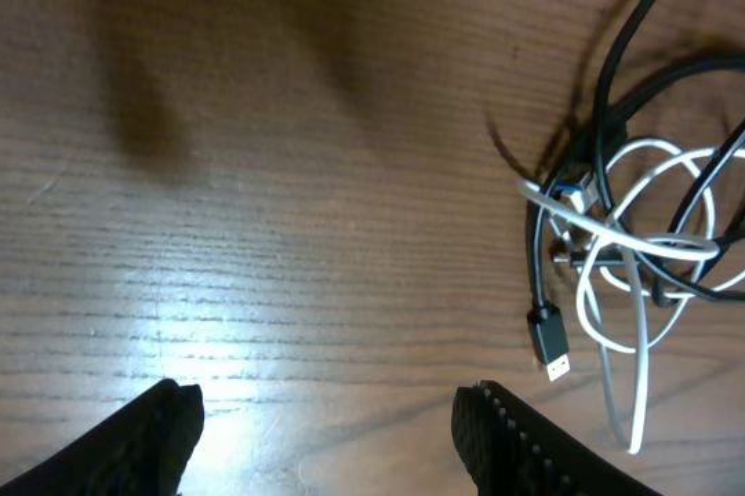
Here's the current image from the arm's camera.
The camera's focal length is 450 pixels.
fingertips to the black plug near column 549, row 343 (cm)	15.7
